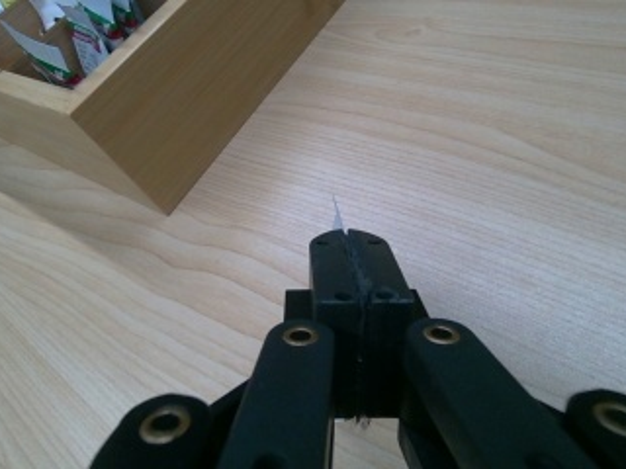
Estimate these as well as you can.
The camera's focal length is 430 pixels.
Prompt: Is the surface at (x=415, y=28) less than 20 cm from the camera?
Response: no

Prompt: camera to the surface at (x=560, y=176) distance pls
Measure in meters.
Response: about 0.178 m

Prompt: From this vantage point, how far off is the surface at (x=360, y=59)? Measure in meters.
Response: about 0.255 m

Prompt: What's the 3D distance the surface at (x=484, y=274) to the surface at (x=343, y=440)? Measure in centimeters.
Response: about 8.1 cm

